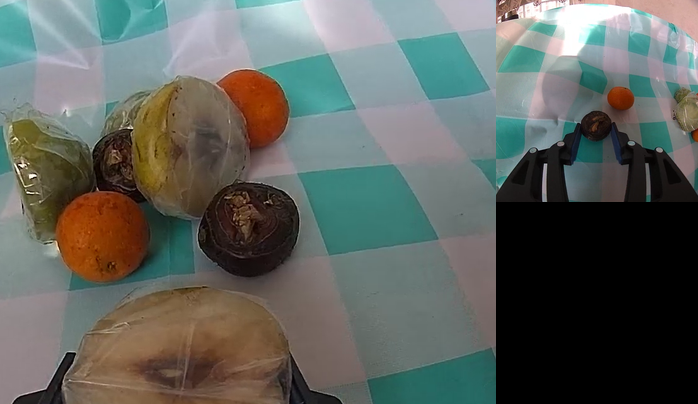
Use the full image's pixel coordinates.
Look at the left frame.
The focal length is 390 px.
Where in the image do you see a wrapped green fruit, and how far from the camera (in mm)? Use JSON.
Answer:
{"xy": [49, 166], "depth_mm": 147}

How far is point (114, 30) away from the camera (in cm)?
28.1

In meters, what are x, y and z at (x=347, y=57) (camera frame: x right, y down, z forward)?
(0.076, -0.107, 0.268)

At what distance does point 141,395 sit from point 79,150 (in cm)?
12.1

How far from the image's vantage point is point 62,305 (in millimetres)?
146

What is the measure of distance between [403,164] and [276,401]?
16.1 cm

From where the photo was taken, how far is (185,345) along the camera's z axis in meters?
0.096

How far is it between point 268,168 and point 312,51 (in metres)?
0.124

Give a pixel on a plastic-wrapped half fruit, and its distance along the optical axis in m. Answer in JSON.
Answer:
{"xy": [178, 390], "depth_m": 0.083}

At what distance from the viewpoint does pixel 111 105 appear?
0.897ft

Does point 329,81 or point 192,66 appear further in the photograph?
point 192,66

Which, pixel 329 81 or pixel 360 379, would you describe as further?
pixel 329 81

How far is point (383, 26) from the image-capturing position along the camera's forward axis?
272mm

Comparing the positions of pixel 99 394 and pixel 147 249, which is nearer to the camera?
pixel 99 394

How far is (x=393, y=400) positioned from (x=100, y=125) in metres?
0.244

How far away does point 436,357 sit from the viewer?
12.3cm

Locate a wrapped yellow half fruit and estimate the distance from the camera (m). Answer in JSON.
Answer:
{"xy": [191, 147], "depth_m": 0.155}

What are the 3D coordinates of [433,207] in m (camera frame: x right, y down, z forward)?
(0.094, -0.001, 0.182)

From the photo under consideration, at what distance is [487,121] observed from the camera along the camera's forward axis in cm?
23.2

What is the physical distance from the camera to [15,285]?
0.510 ft

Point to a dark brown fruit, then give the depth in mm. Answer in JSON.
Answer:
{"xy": [249, 229], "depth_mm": 147}
